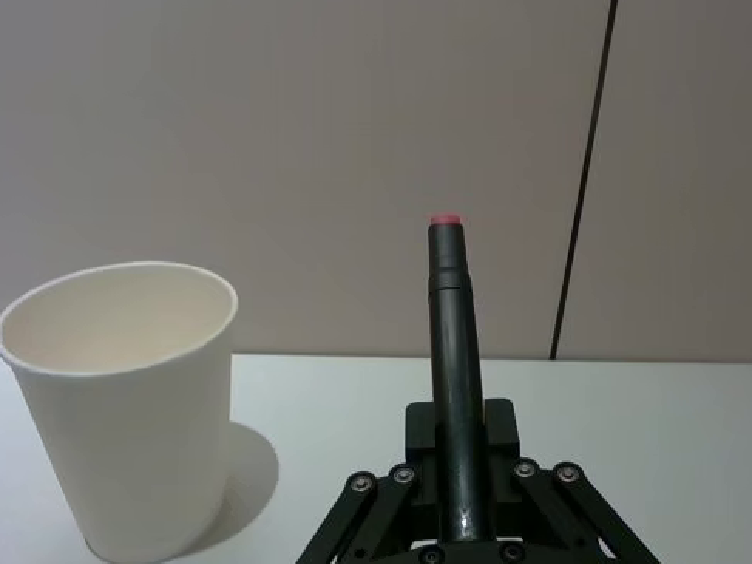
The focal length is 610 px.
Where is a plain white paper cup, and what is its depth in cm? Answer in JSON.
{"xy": [125, 414], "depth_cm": 22.7}
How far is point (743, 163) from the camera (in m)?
0.384
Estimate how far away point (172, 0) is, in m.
0.323
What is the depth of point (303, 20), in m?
0.332
